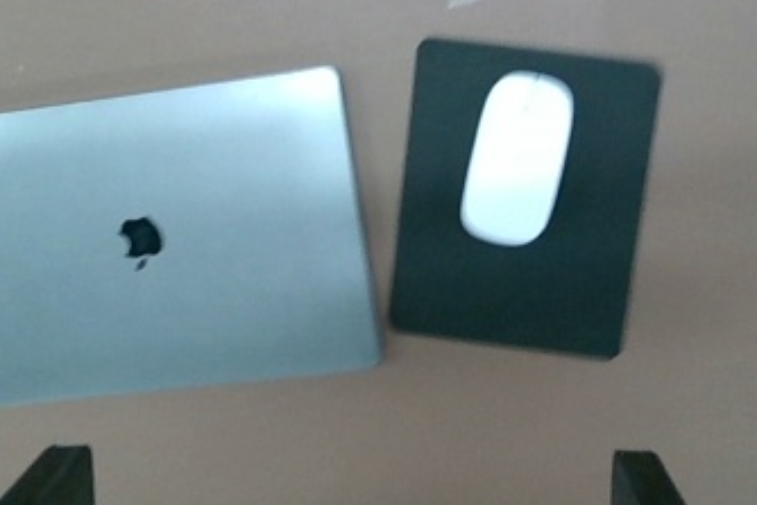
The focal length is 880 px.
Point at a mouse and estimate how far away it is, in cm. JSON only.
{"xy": [526, 118], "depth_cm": 58.4}
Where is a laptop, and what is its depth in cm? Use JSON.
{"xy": [164, 241], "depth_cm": 60.2}
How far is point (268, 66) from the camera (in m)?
0.59
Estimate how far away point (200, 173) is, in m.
0.59
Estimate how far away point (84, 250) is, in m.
0.61
